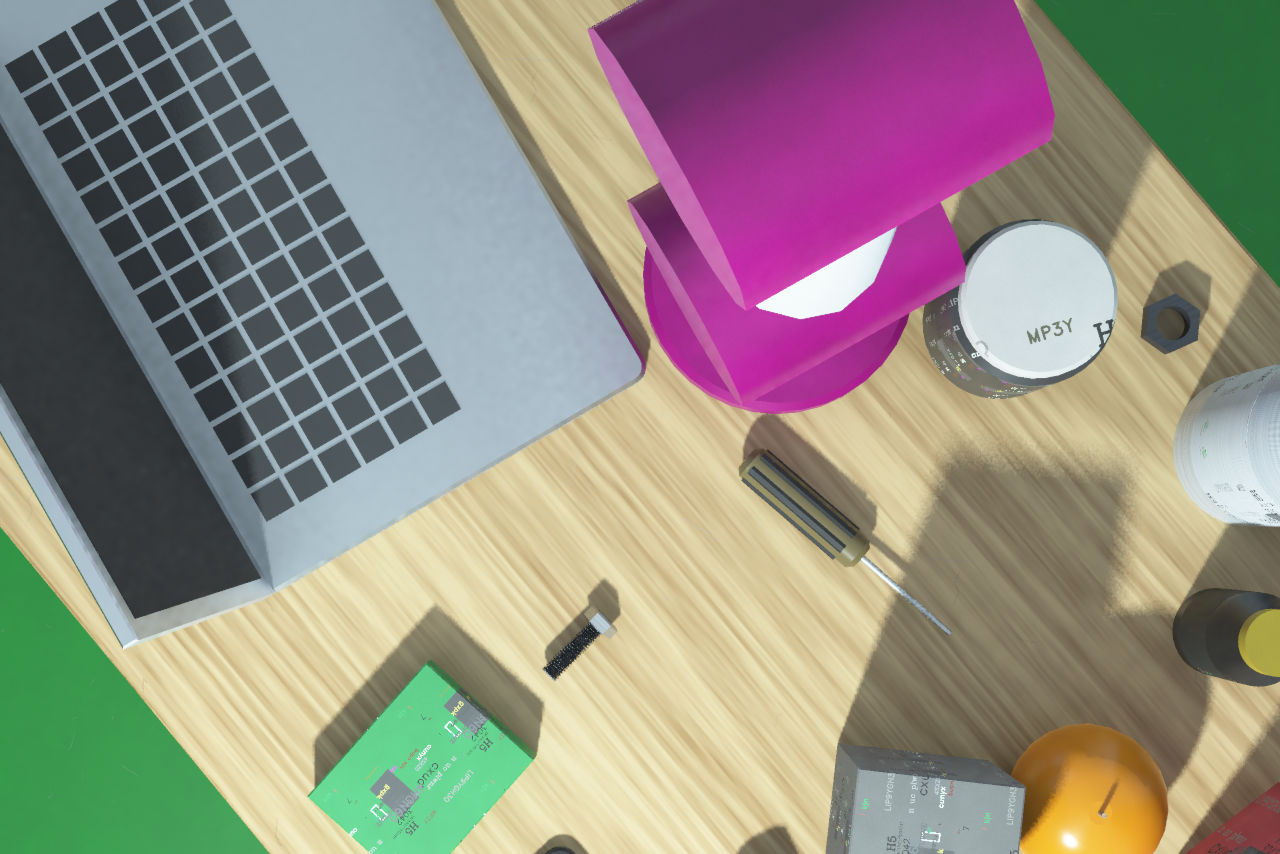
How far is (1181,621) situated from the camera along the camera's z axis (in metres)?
1.177

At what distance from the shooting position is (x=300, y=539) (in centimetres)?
118.8

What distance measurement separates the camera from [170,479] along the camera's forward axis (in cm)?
113.3

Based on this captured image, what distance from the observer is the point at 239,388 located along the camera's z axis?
119.0 cm

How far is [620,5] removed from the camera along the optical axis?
1.210 metres

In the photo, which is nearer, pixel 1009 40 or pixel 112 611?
pixel 1009 40

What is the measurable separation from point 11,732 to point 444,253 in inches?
40.10

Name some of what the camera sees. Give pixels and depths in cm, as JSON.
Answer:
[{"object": "laptop", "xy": [269, 289], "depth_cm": 119.2}, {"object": "bolt", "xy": [580, 642], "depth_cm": 118.4}]

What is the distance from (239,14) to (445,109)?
0.114 meters

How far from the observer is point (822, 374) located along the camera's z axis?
1.166 metres

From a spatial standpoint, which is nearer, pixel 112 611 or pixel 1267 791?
pixel 112 611

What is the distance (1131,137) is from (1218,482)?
193 mm

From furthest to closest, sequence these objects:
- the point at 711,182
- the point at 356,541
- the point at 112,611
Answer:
the point at 356,541, the point at 112,611, the point at 711,182

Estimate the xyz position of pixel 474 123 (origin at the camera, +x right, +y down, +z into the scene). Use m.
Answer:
(-0.082, -0.151, 1.196)

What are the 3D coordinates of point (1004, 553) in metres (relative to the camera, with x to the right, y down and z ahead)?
(0.182, 0.063, 1.197)

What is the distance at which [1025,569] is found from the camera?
119.6cm

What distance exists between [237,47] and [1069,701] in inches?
20.73

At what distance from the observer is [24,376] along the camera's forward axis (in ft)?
3.382
